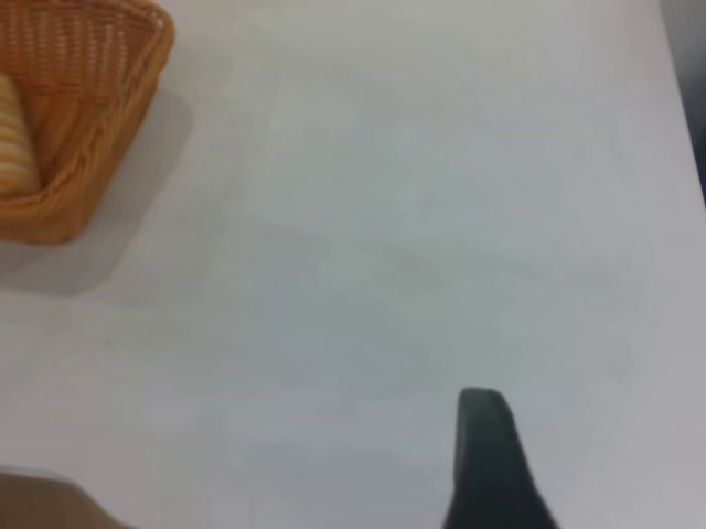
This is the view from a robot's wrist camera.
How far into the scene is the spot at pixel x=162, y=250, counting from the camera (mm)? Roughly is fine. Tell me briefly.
478 millimetres from the camera.
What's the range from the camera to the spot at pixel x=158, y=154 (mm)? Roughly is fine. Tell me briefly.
About 519 millimetres from the camera.
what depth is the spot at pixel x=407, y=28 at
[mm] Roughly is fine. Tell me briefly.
Approximately 619 millimetres.
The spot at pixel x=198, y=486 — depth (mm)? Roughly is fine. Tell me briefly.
Maybe 403 millimetres.
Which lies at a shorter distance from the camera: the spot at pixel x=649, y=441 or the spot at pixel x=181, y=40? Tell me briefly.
The spot at pixel x=649, y=441 is nearer.
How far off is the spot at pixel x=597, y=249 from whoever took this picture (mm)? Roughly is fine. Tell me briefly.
Looks like 518 millimetres.
